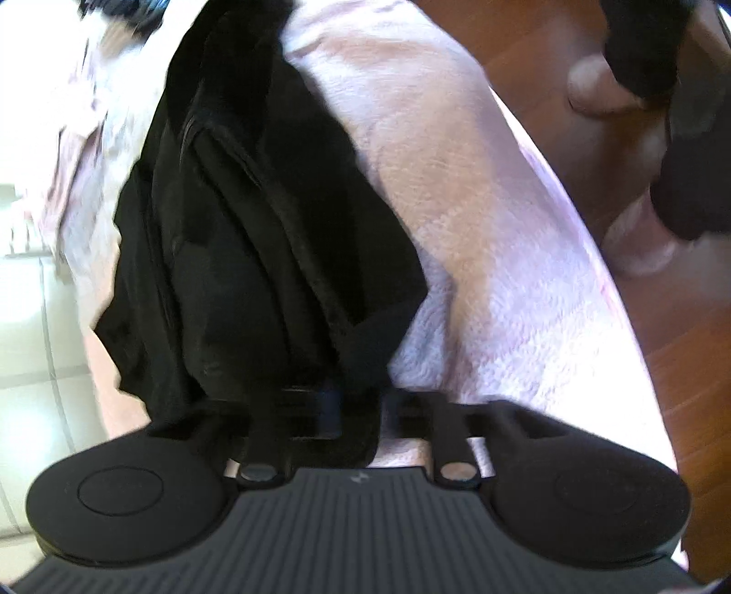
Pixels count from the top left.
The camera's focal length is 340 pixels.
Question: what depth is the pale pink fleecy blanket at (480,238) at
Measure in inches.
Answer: 5.4 inches

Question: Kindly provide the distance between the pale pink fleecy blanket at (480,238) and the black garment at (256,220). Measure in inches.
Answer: 4.4 inches

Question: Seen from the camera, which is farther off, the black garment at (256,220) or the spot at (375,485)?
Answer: the black garment at (256,220)

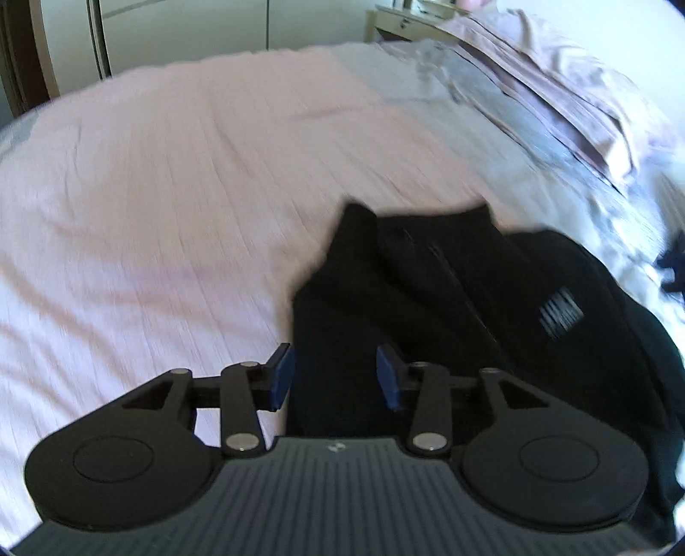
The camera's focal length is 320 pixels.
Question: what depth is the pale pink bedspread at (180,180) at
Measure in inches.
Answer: 13.2 inches

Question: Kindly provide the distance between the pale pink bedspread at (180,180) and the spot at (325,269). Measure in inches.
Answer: 8.6 inches

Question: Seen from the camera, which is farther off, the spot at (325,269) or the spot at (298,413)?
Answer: the spot at (325,269)

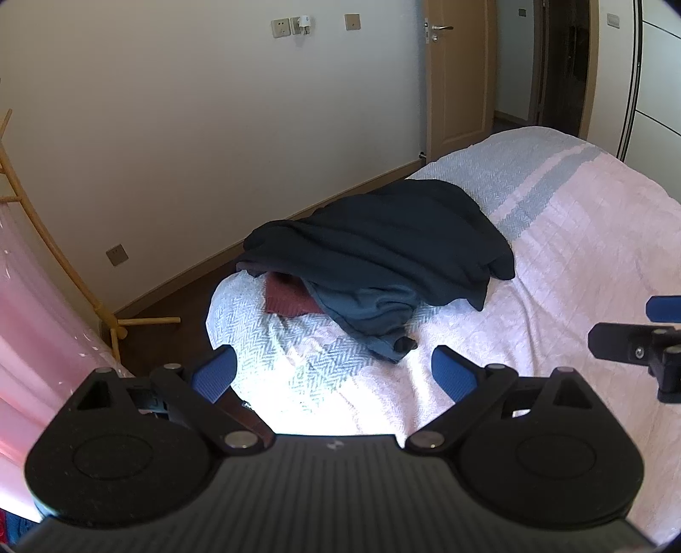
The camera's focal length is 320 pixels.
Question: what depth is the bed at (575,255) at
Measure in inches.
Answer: 22.5 inches

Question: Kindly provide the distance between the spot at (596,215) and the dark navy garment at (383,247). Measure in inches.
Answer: 24.7 inches

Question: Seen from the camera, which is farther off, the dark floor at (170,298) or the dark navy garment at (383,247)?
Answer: the dark floor

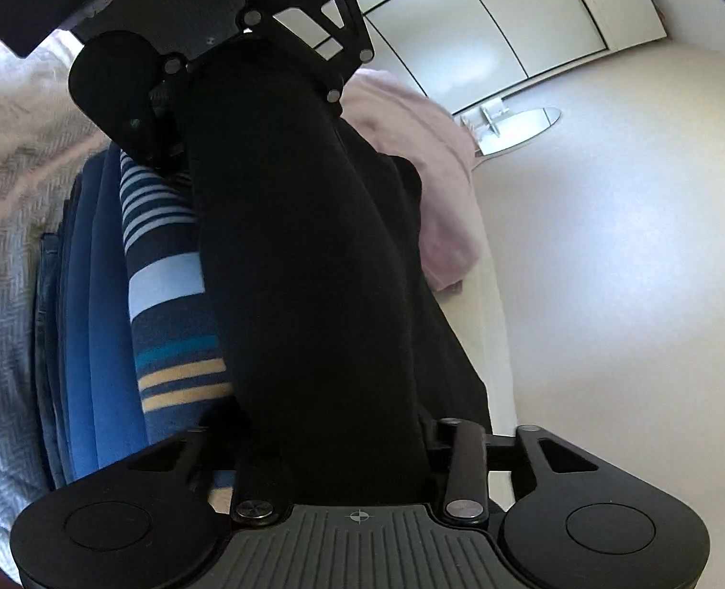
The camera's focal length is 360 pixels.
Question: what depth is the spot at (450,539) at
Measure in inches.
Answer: 1.9 inches

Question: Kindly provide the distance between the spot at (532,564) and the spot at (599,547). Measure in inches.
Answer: 0.5 inches

